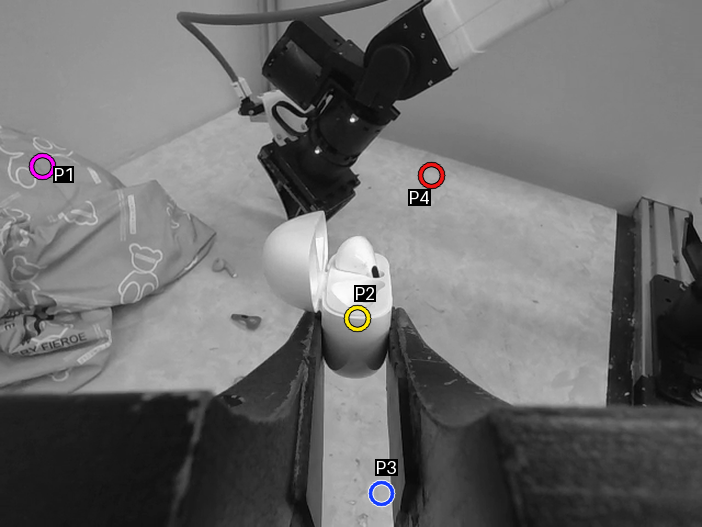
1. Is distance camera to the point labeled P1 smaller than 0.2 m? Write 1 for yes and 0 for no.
0
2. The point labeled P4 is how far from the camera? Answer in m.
0.706
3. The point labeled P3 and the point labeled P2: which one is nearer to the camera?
point labeled P2
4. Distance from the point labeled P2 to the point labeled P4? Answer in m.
0.625
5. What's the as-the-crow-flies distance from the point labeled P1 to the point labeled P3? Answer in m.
0.469
